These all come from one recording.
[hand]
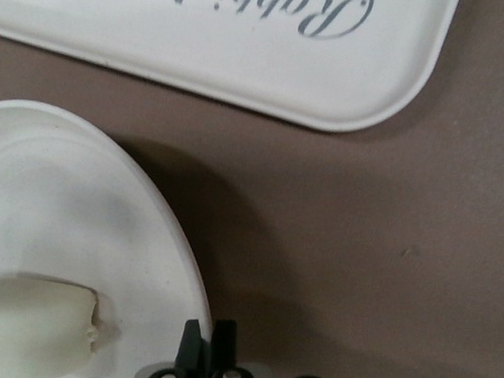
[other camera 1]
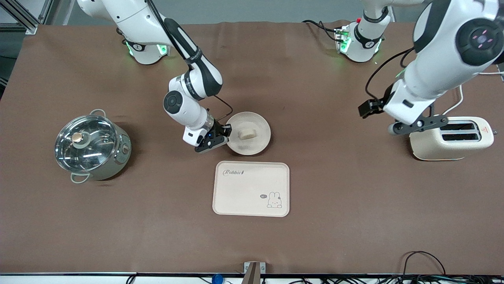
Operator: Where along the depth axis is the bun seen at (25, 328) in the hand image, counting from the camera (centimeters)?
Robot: Around 17.3 cm
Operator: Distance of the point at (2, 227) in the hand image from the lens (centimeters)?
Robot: Around 21.0 cm
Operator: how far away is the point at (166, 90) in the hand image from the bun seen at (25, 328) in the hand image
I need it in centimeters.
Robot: Around 12.0 cm
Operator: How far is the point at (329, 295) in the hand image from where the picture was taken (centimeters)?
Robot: Around 18.1 cm
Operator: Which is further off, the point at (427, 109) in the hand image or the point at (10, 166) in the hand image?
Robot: The point at (10, 166) in the hand image
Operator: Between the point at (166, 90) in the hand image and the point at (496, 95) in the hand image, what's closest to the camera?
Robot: The point at (496, 95) in the hand image
